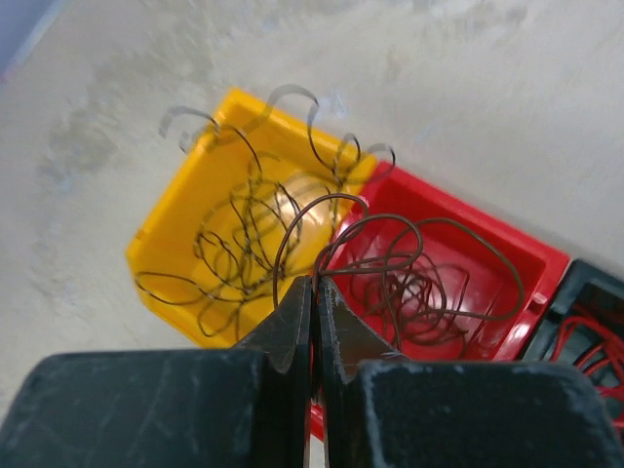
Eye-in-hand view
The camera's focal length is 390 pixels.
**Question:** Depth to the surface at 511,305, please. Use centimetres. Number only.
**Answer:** 24.3

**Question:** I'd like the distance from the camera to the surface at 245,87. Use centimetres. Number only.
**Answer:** 36.0

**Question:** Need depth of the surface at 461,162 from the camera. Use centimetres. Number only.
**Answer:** 30.5

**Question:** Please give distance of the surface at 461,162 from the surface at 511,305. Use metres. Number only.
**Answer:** 0.121

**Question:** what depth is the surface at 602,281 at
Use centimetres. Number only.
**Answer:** 20.0

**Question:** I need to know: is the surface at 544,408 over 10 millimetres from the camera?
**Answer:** yes

